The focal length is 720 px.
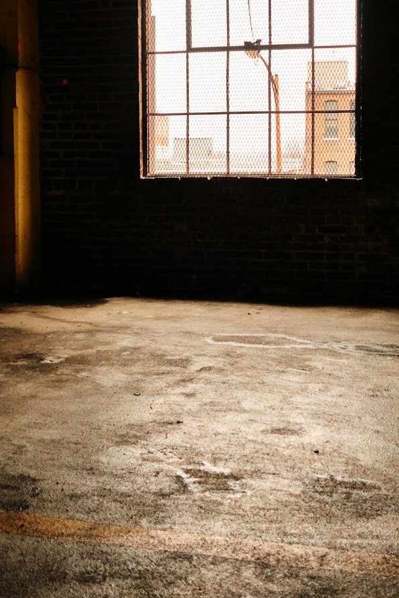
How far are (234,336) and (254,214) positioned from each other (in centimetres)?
164

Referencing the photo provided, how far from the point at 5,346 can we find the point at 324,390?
2.06 m

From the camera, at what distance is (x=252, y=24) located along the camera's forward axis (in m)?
5.80

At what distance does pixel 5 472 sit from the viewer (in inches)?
102

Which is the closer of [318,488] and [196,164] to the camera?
[318,488]

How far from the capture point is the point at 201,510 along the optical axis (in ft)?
7.42

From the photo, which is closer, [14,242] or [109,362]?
[109,362]

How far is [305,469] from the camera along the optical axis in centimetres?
256

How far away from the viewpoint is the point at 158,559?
6.51 ft

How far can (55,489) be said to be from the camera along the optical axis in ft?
8.03

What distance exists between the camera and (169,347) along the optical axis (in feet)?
14.4

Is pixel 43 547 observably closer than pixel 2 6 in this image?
Yes

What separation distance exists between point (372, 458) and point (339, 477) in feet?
0.71

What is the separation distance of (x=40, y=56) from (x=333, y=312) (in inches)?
134

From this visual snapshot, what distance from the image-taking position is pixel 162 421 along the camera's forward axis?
10.1 ft

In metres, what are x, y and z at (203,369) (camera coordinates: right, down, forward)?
(0.02, 0.37, 3.87)

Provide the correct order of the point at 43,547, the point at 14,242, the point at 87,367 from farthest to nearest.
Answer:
1. the point at 14,242
2. the point at 87,367
3. the point at 43,547

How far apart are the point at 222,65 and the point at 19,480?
4292mm

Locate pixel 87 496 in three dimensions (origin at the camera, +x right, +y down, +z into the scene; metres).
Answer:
(-0.36, 0.64, 2.39)

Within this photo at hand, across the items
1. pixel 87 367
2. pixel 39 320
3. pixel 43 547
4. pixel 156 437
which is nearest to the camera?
pixel 43 547

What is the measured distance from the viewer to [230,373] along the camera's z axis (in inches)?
149

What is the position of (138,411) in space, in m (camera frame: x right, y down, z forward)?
(-0.27, 0.49, 3.22)

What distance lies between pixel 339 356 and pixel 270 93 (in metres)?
2.63
